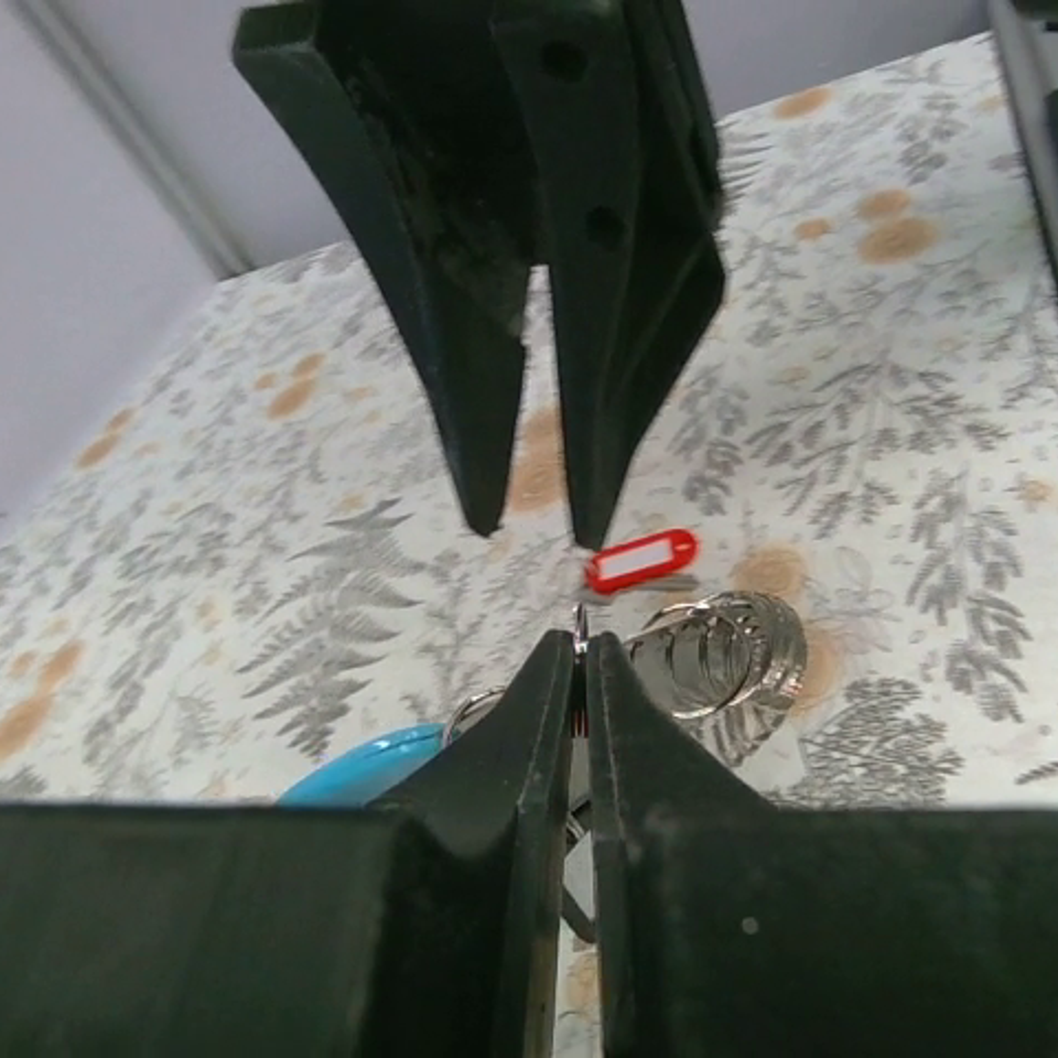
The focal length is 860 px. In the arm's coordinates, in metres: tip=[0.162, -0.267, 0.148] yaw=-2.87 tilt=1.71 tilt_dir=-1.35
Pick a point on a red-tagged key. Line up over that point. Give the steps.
Red-tagged key: pixel (653, 556)
Where the gripper would land: (773, 953)
Offset right in the picture ≈ -0.023 m
Offset up in the picture ≈ 0.157 m
Picture right, in the arm's axes = (cos(yaw), sin(yaw)) = (cos(-2.87), sin(-2.87)) = (-0.963, -0.268)
Picture up, in the arm's axes = (-sin(yaw), cos(yaw)) = (0.268, -0.963)
Move = offset right × picture right + offset up × picture up = -0.023 × (-0.963, -0.268) + 0.157 × (0.268, -0.963) = (0.064, -0.145) m
Goal = tip + move = (0.162, -0.267) + (0.064, -0.145) = (0.226, -0.412) m
Length of the move = √(0.064² + (-0.145)²) = 0.158 m
Lined up to begin with (within 0.02 m)? 0.158 ≥ 0.02, so no
